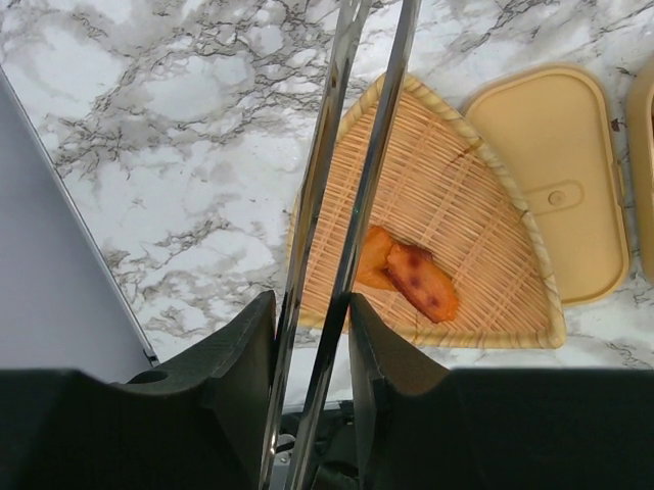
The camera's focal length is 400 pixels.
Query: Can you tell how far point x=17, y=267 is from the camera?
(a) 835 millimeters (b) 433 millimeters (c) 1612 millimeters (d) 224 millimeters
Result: (b)
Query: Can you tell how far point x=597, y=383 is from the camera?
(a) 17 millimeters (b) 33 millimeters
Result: (b)
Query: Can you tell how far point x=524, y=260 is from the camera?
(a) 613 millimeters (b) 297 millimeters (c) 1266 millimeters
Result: (b)
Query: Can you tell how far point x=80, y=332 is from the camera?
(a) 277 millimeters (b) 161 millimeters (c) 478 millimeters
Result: (c)
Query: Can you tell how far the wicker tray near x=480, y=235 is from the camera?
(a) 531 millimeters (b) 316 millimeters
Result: (b)
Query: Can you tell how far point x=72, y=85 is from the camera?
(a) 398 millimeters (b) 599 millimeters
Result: (a)
